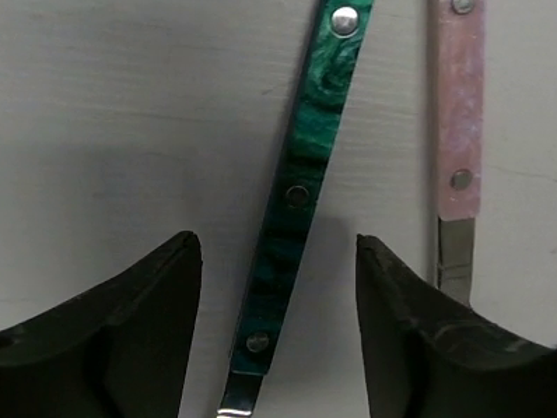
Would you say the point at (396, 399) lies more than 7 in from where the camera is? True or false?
false

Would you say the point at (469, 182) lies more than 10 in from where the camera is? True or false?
false

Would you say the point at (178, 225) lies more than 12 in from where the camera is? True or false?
false

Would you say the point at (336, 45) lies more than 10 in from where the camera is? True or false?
false

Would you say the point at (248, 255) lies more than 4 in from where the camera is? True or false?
true

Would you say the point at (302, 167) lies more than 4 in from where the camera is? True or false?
true

